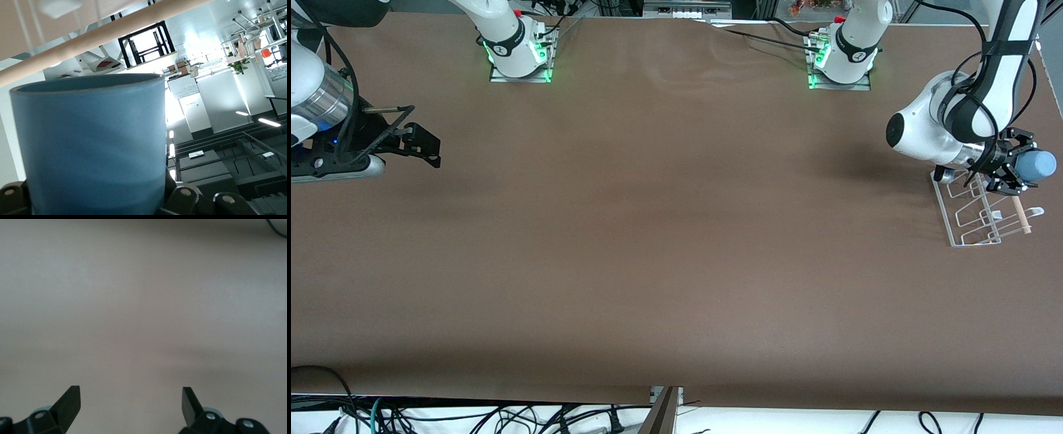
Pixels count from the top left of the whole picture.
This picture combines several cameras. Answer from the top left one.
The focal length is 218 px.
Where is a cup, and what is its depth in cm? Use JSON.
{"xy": [91, 142], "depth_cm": 7.8}
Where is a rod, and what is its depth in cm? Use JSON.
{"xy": [105, 36], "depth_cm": 16.3}
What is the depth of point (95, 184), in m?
0.08
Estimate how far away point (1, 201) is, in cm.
10.1
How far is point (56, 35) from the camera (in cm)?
56.1
